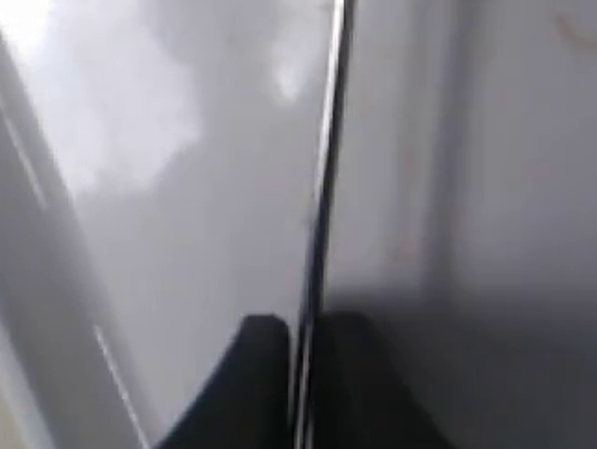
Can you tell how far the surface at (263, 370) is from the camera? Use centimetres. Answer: 10.1
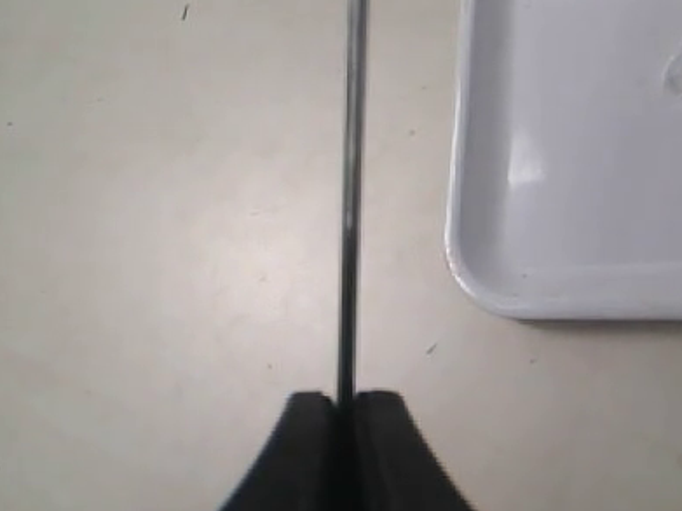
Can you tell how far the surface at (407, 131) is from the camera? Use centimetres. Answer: 34.3
